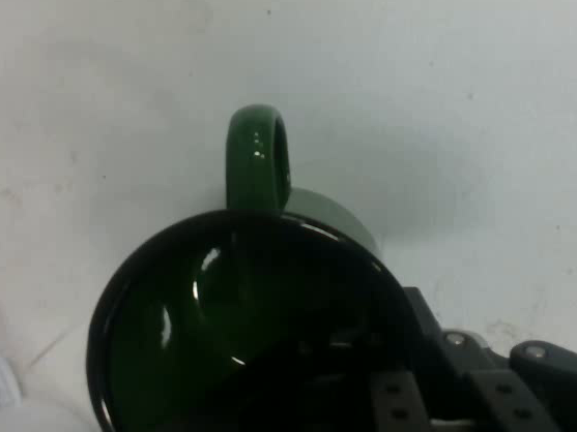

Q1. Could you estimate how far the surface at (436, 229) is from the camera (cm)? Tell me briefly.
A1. Around 24.9 cm.

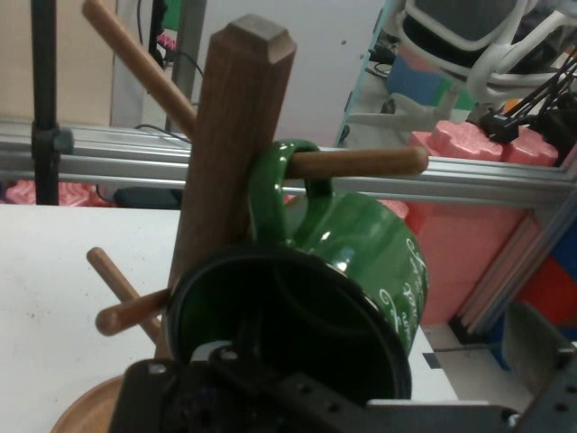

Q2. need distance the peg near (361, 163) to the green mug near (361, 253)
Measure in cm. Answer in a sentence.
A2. The distance is about 3.2 cm.

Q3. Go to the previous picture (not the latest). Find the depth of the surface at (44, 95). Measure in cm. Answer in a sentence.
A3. The depth is 26.4 cm.

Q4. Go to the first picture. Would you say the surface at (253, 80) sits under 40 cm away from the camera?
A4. Yes

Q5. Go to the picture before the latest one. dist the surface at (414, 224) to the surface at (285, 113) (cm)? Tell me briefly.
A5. 6.8 cm

